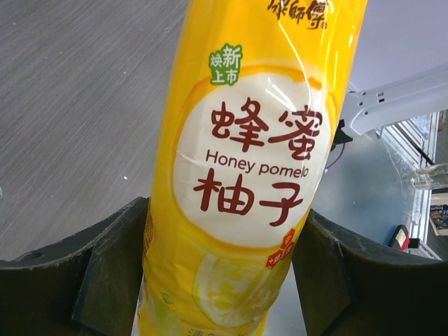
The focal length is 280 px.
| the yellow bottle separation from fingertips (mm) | 62 |
